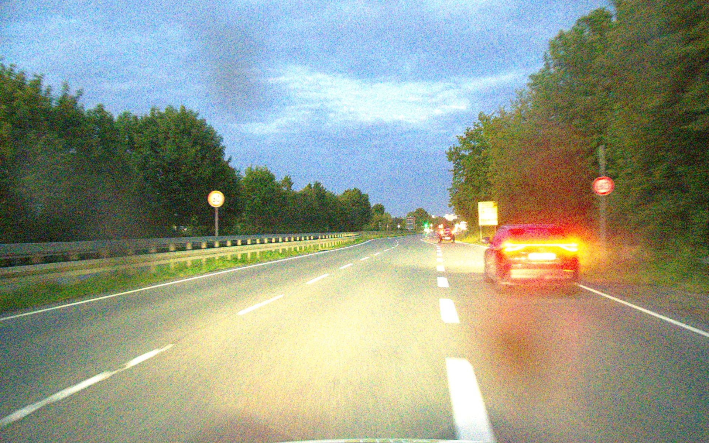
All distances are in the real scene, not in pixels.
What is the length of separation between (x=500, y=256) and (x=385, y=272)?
7240 mm

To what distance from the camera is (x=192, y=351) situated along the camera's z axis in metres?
7.29

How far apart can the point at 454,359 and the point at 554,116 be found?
127 feet

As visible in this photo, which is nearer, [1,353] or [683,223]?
[1,353]

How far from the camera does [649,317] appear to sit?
33.1 ft

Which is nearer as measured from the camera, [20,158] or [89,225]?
[20,158]

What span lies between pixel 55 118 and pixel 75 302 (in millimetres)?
31059

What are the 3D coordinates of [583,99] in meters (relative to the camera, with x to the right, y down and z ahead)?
(14.52, -7.36, 38.84)

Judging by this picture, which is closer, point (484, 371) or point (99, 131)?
point (484, 371)

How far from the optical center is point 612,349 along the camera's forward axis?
745 cm

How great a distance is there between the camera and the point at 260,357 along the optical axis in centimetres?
700

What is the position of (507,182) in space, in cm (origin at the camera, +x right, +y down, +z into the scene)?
(1340, -310, 5423)

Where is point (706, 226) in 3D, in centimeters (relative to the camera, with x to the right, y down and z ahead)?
(1134, 26, 1953)

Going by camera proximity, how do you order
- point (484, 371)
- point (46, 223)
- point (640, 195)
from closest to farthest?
point (484, 371)
point (640, 195)
point (46, 223)

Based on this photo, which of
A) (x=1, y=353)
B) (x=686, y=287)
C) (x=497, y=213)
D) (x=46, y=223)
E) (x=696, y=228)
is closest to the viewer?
(x=1, y=353)

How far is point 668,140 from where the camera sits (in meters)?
19.0

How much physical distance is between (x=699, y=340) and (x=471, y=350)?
3.30 meters

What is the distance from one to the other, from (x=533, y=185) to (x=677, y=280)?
34.0m

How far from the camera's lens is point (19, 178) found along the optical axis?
36.9 metres

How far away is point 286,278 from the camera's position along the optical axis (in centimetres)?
1758

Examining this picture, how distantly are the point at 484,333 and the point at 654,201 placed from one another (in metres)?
15.8

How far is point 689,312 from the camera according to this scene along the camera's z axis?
10.7m

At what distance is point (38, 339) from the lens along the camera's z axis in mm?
8006
